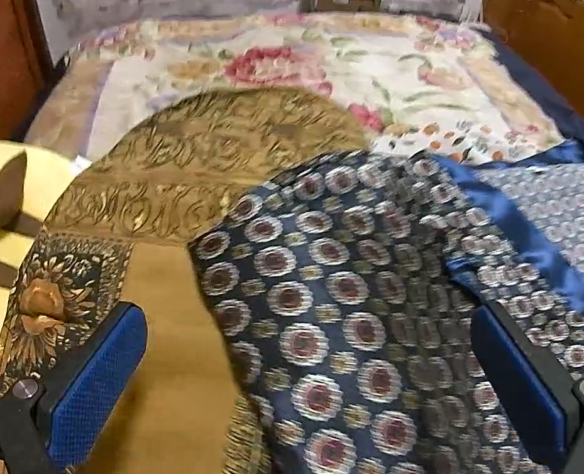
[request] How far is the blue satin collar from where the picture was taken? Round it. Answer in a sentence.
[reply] It's about 22 centimetres away.
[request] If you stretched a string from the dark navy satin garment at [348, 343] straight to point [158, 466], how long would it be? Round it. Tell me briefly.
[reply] Around 8 centimetres, point to point.
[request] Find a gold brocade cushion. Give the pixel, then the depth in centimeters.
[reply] [203, 155], 20 centimetres
